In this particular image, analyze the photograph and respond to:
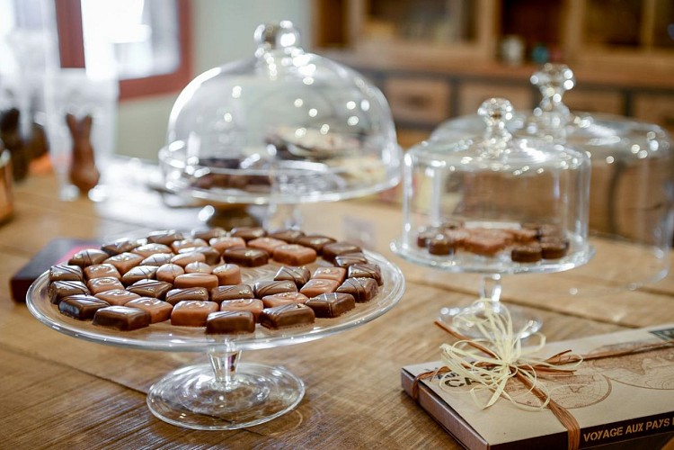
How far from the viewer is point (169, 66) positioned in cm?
365

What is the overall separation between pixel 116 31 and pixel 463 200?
2327 millimetres

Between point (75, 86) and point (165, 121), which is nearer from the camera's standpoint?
point (75, 86)

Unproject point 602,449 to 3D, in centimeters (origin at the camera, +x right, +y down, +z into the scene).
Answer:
(27, 23, 84)

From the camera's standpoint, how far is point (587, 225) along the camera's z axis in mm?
1330

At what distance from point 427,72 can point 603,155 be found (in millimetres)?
2273

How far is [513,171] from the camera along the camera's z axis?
1324mm

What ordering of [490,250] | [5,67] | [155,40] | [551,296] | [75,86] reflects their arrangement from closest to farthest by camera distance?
1. [490,250]
2. [551,296]
3. [75,86]
4. [5,67]
5. [155,40]

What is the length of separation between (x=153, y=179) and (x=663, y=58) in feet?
7.12

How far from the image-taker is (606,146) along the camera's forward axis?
61.1 inches

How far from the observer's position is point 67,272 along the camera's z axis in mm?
955

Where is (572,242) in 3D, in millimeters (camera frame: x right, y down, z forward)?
(359, 27, 1264)

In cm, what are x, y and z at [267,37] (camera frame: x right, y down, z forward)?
(-14, -38, 166)

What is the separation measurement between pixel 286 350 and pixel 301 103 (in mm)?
726

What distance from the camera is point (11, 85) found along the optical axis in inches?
84.3

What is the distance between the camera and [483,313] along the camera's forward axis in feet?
4.01

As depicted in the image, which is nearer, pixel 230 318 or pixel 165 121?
pixel 230 318

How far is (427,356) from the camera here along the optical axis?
112cm

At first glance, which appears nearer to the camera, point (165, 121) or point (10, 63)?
point (10, 63)

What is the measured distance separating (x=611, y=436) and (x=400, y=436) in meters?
0.22

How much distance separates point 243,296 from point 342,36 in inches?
143

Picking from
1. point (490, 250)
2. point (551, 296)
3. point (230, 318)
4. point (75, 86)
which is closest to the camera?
point (230, 318)

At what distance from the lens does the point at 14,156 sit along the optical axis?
206 cm
